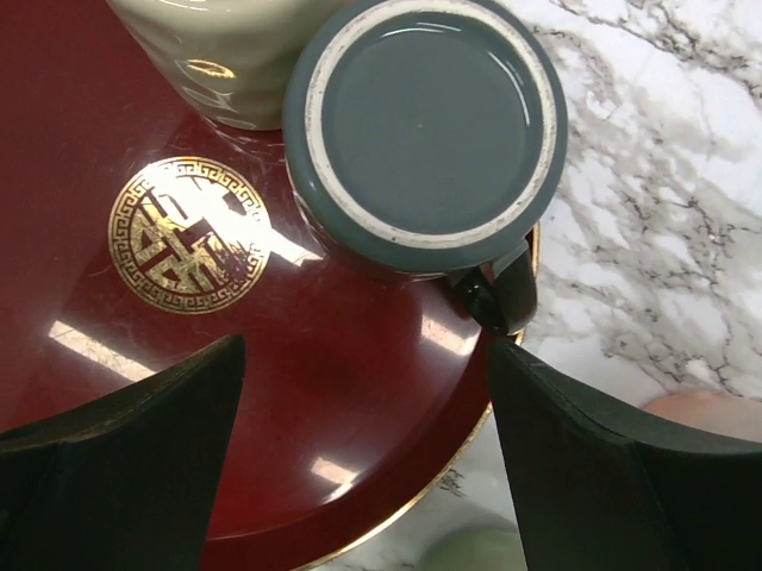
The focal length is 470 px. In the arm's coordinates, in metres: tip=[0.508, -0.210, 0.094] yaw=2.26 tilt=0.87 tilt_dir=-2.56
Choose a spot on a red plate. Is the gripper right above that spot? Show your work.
Red plate: at (363, 397)
Where the gripper would land: (353, 330)
Error right in the picture ≈ 0.005 m
Error up in the picture ≈ -0.031 m
Picture right, in the arm's axes = (cos(yaw), sin(yaw)) = (cos(2.26), sin(2.26)) = (-0.636, 0.772)
Picture up, in the arm's axes = (-sin(yaw), cos(yaw)) = (-0.772, -0.636)
Move = error right * picture right + error up * picture up = 0.005 * (-0.636, 0.772) + (-0.031) * (-0.772, -0.636) = (0.021, 0.024) m
Goal = tip + move = (0.508, -0.210) + (0.021, 0.024) = (0.529, -0.186) m
Length of the move = sqrt(0.021^2 + 0.024^2) = 0.032 m
Lined up (within 0.02 m)? 0.032 >= 0.02, so no
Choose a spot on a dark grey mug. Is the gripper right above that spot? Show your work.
Dark grey mug: at (424, 124)
Where the gripper would land: (353, 330)
Error right in the picture ≈ 0.016 m
Error up in the picture ≈ 0.066 m
Picture right, in the arm's axes = (cos(yaw), sin(yaw)) = (cos(2.26), sin(2.26)) = (-0.636, 0.772)
Picture up, in the arm's axes = (-sin(yaw), cos(yaw)) = (-0.772, -0.636)
Move = error right * picture right + error up * picture up = 0.016 * (-0.636, 0.772) + 0.066 * (-0.772, -0.636) = (-0.061, -0.030) m
Goal = tip + move = (0.508, -0.210) + (-0.061, -0.030) = (0.447, -0.240) m
Length of the move = sqrt((-0.061)^2 + (-0.030)^2) = 0.068 m
Lined up (within 0.02 m)? 0.068 >= 0.02, so no
